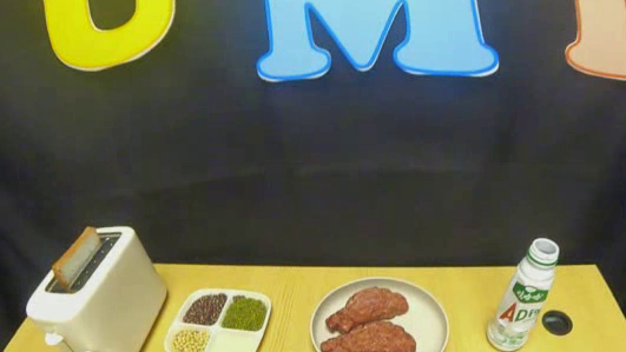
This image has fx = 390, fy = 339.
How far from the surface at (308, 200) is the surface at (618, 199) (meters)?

0.576 meters.

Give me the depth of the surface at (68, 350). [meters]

0.408 meters.

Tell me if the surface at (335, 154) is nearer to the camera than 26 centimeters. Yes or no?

No.

